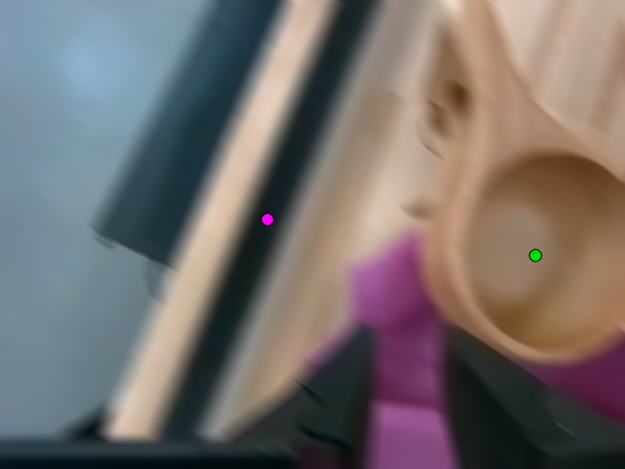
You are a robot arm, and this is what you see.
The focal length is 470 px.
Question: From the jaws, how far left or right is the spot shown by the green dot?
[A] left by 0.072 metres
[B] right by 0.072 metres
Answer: B

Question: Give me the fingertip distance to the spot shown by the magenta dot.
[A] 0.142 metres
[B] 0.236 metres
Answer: A

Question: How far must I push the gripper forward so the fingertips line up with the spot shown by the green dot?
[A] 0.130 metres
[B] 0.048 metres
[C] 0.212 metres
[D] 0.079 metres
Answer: A

